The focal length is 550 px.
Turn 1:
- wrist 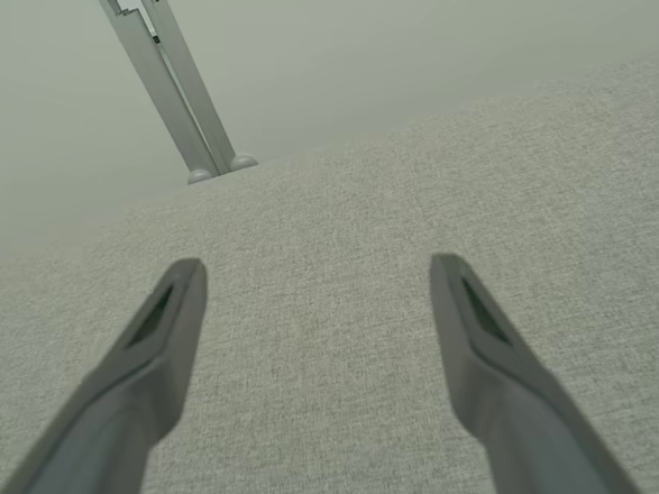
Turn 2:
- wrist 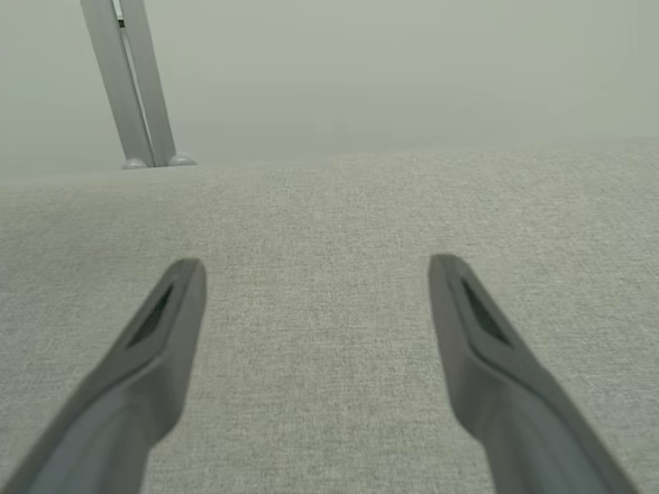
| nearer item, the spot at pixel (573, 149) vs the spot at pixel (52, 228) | the spot at pixel (52, 228) |
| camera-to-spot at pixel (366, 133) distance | 78 centimetres |
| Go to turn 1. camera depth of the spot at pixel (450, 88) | 75 centimetres |
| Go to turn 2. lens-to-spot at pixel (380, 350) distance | 26 centimetres |
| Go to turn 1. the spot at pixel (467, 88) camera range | 75 centimetres |
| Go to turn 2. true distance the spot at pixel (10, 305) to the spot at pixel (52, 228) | 8 centimetres |
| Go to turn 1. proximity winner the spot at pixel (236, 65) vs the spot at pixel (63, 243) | the spot at pixel (63, 243) |
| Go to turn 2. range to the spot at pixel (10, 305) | 29 centimetres |
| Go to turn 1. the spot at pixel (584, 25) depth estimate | 71 centimetres |
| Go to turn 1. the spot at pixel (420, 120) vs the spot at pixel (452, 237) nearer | the spot at pixel (452, 237) |
